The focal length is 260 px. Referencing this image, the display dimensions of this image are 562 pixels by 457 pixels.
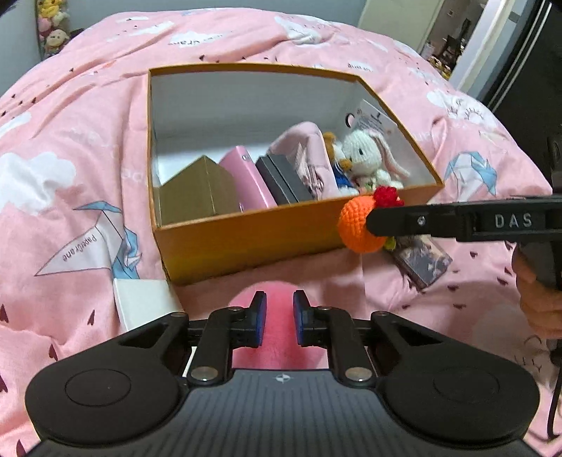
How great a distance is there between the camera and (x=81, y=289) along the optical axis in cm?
17.3

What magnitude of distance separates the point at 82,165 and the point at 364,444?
0.306 meters

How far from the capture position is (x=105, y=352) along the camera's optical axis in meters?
0.058

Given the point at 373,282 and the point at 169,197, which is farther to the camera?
the point at 373,282

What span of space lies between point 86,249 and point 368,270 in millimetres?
309

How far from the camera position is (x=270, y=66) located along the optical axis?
0.284 m

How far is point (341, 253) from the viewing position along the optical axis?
304 mm

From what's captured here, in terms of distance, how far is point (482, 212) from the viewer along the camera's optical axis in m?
0.101

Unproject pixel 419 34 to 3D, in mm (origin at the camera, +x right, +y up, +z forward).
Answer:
(1317, 1911, 1699)

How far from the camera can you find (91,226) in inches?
8.11

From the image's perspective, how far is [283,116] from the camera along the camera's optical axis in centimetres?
37.1

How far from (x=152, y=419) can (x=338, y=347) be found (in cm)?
5.7

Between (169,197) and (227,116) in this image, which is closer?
(169,197)

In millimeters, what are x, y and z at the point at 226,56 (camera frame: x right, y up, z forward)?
(-120, 381, 460)

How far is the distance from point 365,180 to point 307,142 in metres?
0.093

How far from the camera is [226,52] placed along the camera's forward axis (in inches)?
18.20

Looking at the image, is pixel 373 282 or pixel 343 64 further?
pixel 343 64

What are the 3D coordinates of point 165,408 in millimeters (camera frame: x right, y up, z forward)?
(-25, -38, 44)

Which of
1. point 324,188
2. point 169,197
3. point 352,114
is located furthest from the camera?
point 352,114

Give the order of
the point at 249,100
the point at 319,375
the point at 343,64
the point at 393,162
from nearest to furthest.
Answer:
the point at 319,375, the point at 393,162, the point at 249,100, the point at 343,64

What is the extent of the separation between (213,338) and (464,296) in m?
0.248

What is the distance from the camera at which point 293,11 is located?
1.503 meters

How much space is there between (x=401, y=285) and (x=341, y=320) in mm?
253
